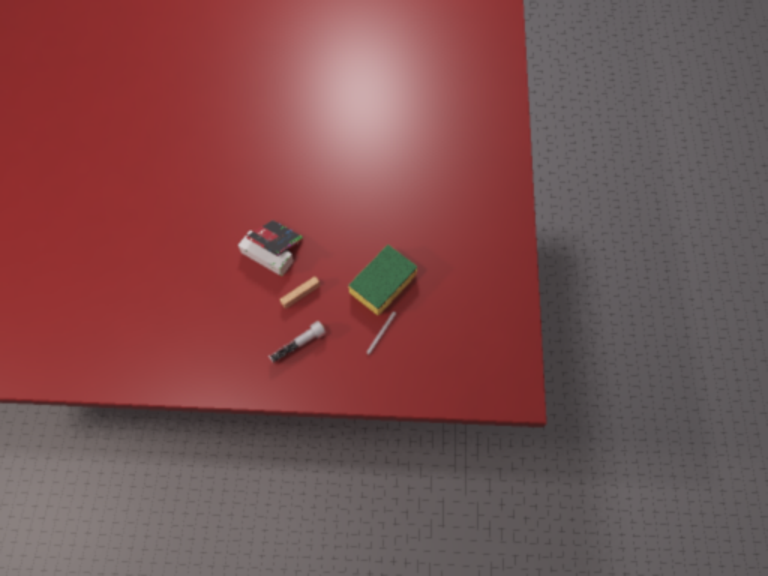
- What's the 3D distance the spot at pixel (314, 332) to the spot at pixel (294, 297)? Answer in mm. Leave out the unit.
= 70
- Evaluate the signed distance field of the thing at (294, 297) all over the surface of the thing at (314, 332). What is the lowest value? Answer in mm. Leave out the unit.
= 55
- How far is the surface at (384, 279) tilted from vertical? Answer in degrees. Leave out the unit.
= 90
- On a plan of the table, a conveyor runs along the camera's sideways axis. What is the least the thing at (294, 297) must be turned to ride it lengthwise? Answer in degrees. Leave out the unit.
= 37
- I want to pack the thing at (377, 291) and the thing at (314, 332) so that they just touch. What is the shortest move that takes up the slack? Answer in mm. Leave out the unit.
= 74
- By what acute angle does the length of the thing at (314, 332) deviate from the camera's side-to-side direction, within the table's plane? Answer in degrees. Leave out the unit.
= 35
